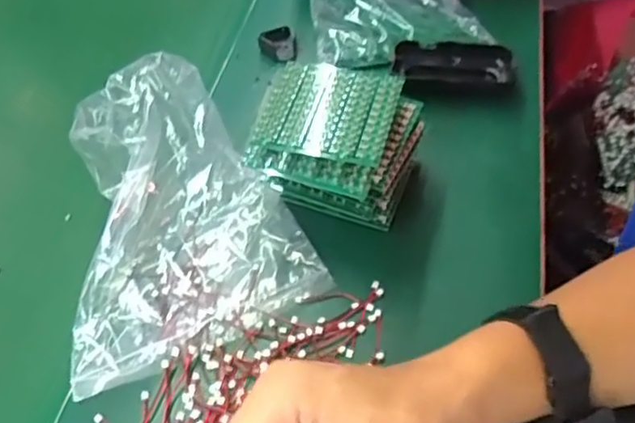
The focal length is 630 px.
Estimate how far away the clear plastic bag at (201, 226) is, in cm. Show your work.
Opposite edges: (103, 85), (225, 342)
True size ≈ 20.3 cm
Size in the image = √((225 − 103)² + (342 − 85)²) = 284 px
Depth = focal length × true size / size in the image = 630 × 20.3 / 284 = 45.0 cm
